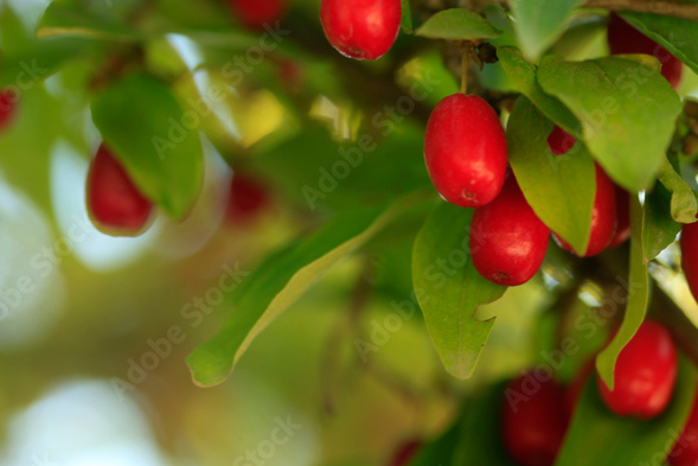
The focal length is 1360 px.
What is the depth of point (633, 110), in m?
0.17
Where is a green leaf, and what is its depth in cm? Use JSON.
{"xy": [289, 282], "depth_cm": 19.9}
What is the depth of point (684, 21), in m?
0.20
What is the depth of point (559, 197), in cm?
18.6
